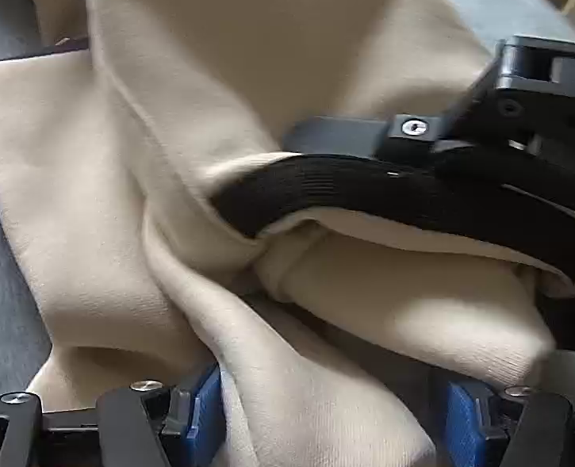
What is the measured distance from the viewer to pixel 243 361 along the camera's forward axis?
11.5 centimetres

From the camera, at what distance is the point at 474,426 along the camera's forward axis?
9.9cm

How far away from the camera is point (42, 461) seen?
87mm

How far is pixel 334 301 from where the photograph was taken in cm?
12.4

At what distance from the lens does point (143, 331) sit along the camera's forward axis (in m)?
0.133

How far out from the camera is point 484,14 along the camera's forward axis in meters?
0.525

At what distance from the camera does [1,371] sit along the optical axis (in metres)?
0.149
